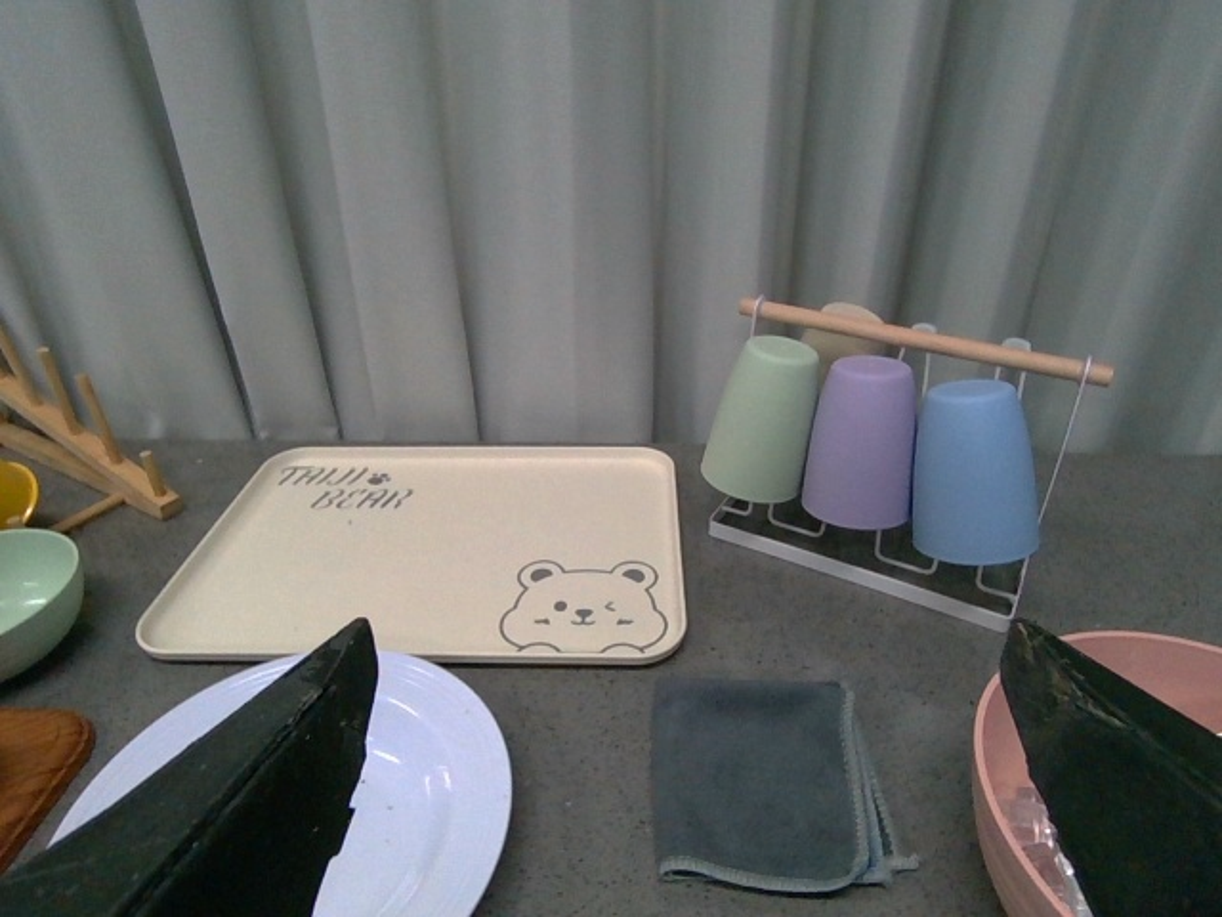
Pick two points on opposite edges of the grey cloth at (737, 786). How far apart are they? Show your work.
Physical size ≈ 12.1 cm
Edge pixels: (653, 786), (877, 786)
Size in pixels = 877 - 653 = 224 px
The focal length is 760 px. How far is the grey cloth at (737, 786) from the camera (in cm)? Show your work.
Depth = focal length · physical size / size in pixels = 760 · 12.1 / 224 = 41.1 cm
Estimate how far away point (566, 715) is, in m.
0.465
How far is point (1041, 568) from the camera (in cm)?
58.5
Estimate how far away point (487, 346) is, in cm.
72.4
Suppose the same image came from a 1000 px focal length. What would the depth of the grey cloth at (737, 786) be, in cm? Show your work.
Depth = focal length · physical size / size in pixels = 1000 · 12.1 / 224 = 54.0 cm
